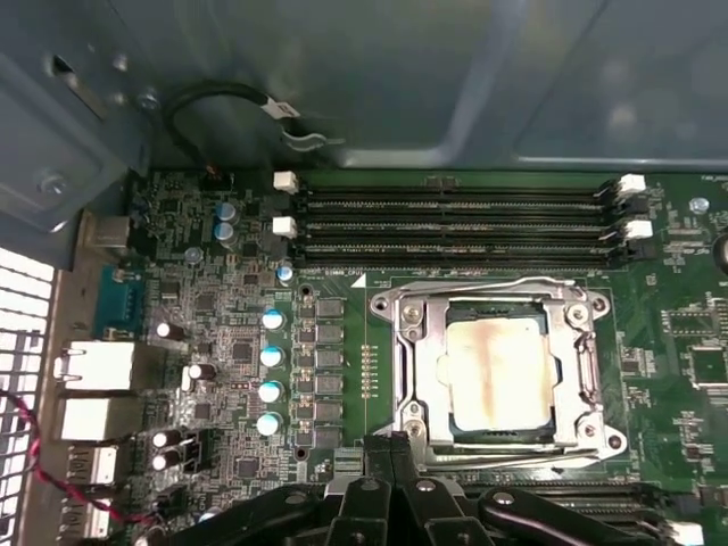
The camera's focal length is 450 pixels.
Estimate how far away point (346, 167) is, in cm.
20.9
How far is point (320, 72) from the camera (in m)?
0.148
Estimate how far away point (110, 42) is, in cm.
12.9
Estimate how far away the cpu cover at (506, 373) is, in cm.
18.3
